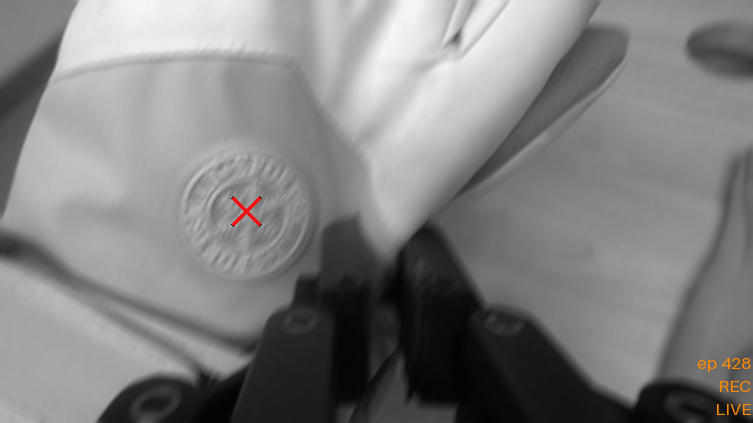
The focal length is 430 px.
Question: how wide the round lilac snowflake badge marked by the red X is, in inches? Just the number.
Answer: 1.1

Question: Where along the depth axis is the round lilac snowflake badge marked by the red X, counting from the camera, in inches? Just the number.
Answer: 3.5

